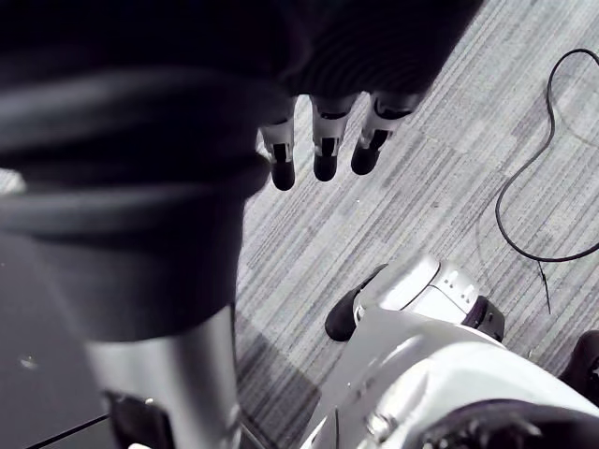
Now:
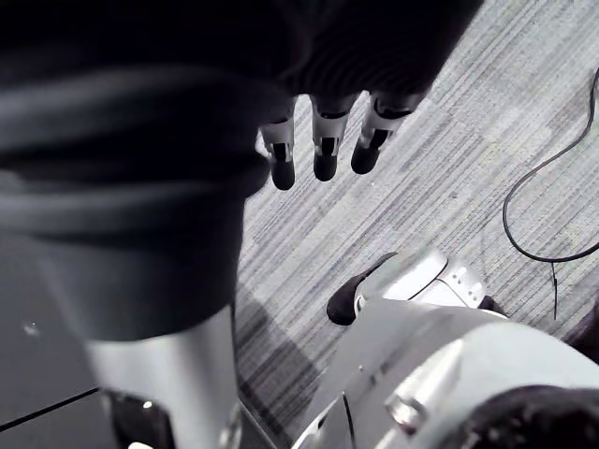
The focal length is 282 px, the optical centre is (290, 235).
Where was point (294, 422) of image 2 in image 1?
out of view
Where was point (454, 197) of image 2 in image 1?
[436, 206]
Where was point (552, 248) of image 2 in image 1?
[535, 245]
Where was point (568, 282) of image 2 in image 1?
[556, 276]
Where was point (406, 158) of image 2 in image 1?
[387, 174]
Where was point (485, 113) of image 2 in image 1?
[453, 128]
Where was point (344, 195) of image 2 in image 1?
[332, 214]
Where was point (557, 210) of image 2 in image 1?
[533, 209]
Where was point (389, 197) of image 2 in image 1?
[375, 212]
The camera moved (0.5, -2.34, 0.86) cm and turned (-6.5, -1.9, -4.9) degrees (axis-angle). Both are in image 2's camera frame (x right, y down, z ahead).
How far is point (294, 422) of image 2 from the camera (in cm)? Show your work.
In image 1: out of view, so can't triangulate
Depth by eye ≈ 59.8 cm
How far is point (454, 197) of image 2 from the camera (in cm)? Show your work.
In image 1: (436, 206)
Lens distortion: small
Without the rotation = (436, 206) rotated by (6.5, 1.9, 4.9) degrees = (454, 186)
Disparity in y = 186 - 197 = -11 px
Pixels from centre = 186 - 235 = -49 px
Depth = (focal length * move down - pixels from centre * move ahead) / disparity = (282 * (-2.34) - (-49) * 0.86) / (-11) = (-659.88 - (-42.14)) / (-11) = -617.74 / (-11) = 56.2 cm
